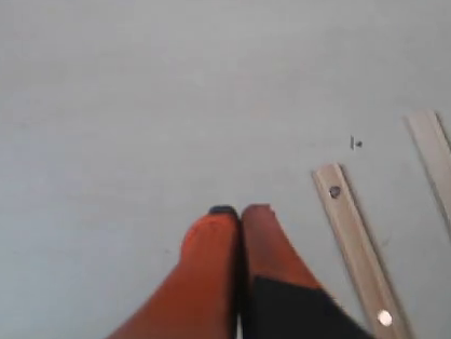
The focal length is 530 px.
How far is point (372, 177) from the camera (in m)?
0.334
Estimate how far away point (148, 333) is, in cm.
7.0
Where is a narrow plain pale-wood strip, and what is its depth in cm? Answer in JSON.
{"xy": [384, 314], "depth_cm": 30.3}
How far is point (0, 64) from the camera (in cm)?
35.3
